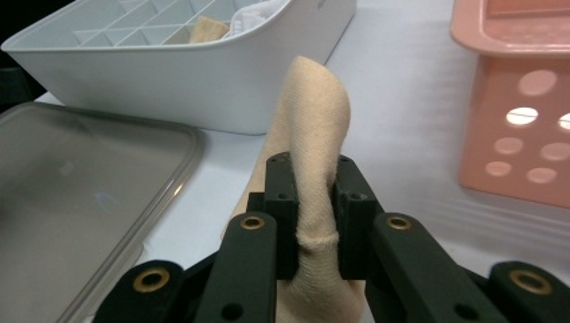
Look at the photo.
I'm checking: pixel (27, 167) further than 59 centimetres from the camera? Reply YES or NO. NO
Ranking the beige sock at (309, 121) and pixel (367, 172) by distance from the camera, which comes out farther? pixel (367, 172)
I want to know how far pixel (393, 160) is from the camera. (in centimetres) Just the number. 17.5
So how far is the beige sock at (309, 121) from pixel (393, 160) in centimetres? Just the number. 11.4
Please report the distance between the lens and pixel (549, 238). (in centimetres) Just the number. 12.6
